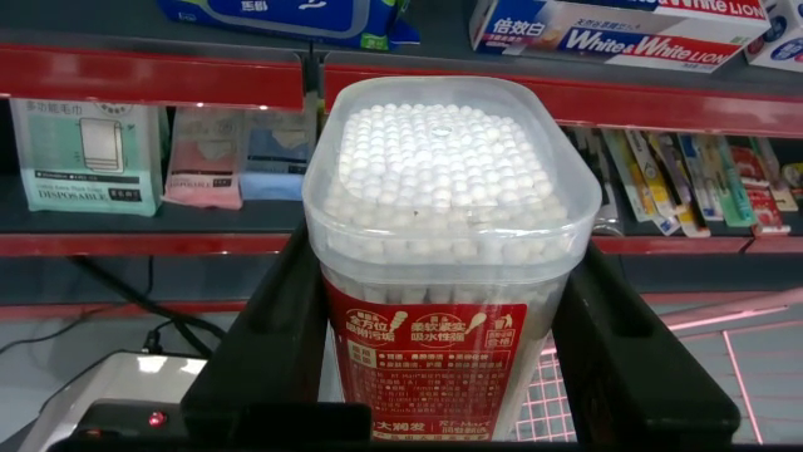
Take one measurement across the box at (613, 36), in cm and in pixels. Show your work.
Physical span ≈ 23.6 cm
Edges: (471, 36), (758, 36)
Apparent span = 758 - 471 = 287 px
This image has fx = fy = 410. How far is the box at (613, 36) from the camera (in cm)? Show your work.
Distance = focal length * physical span / apparent span = 410 * 23.6 / 287 = 33.7 cm
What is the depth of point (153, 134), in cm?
64.1
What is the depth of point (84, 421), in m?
0.84
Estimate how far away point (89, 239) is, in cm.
65.7
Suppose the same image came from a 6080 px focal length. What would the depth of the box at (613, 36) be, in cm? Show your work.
Distance = focal length * physical span / apparent span = 6080 * 23.6 / 287 = 500.0 cm
